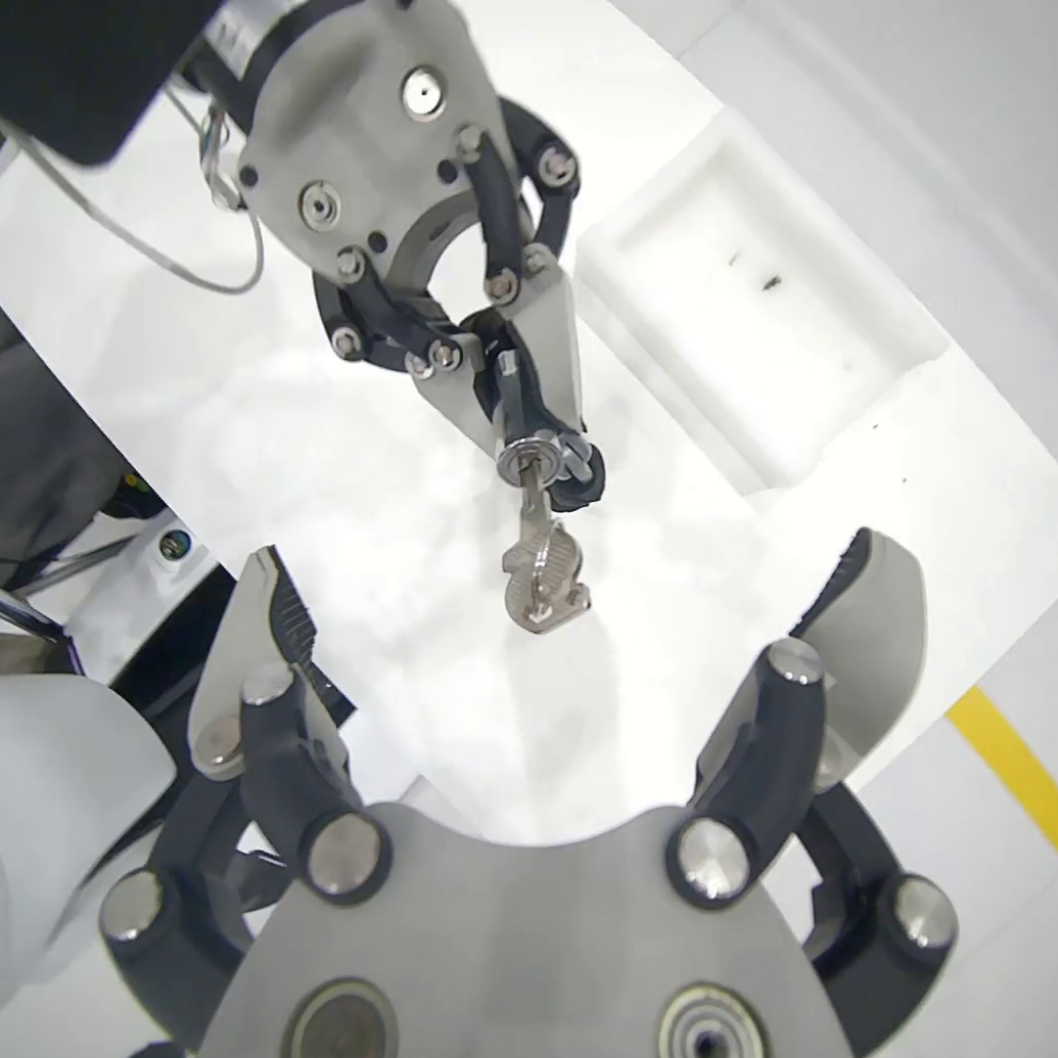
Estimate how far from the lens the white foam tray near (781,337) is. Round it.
Around 40 centimetres.
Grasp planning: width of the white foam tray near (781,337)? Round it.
Around 26 centimetres.
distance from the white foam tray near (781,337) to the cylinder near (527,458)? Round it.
Around 35 centimetres.
